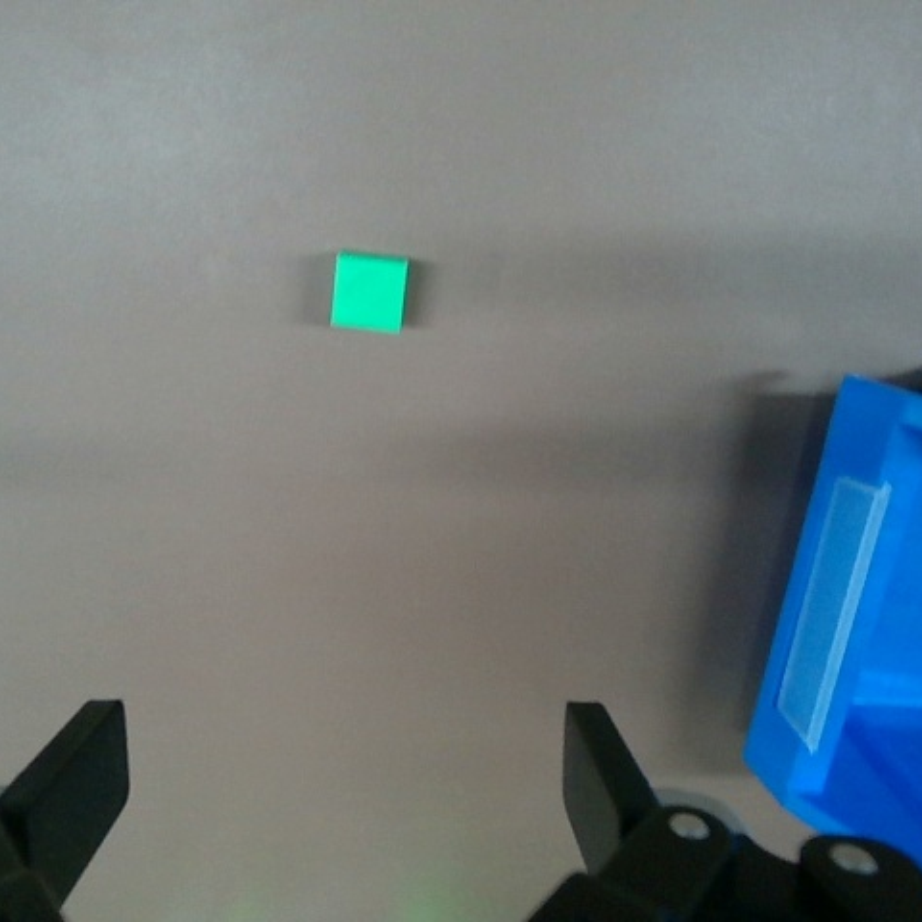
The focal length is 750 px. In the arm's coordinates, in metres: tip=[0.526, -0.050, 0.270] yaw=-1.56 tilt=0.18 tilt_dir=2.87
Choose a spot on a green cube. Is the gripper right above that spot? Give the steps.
Green cube: at (369, 283)
Going straight down, the gripper lands at: (399, 452)
Gap right in the image ~ -0.012 m
Gap up in the image ~ 0.096 m
Image right, in the arm's axes = (cos(yaw), sin(yaw)) = (cos(-1.56), sin(-1.56)) = (0.011, -1.000)
Image up, in the arm's axes = (-sin(yaw), cos(yaw)) = (1.000, 0.011)
Move = gap right * image right + gap up * image up = -0.012 * (0.011, -1.000) + 0.096 * (1.000, 0.011) = (0.096, 0.013) m
Goal = tip + move = (0.526, -0.050) + (0.096, 0.013) = (0.622, -0.037) m
Length of the move = sqrt(0.096**2 + 0.013**2) = 0.097 m
Lined up (within 0.02 m)? 0.097 >= 0.02, so no
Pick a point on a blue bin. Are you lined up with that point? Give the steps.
Blue bin: at (876, 728)
Going straight down, the gripper lands at: (399, 452)
Gap right in the image ~ 0.299 m
Gap up in the image ~ -0.181 m
Image right, in the arm's axes = (cos(yaw), sin(yaw)) = (cos(-1.56), sin(-1.56)) = (0.011, -1.000)
Image up, in the arm's axes = (-sin(yaw), cos(yaw)) = (1.000, 0.011)
Move = gap right * image right + gap up * image up = 0.299 * (0.011, -1.000) + (-0.181) * (1.000, 0.011) = (-0.178, -0.301) m
Goal = tip + move = (0.526, -0.050) + (-0.178, -0.301) = (0.348, -0.351) m
Length of the move = sqrt((-0.178)**2 + (-0.301)**2) = 0.350 m
Lined up (within 0.02 m)? 0.350 >= 0.02, so no
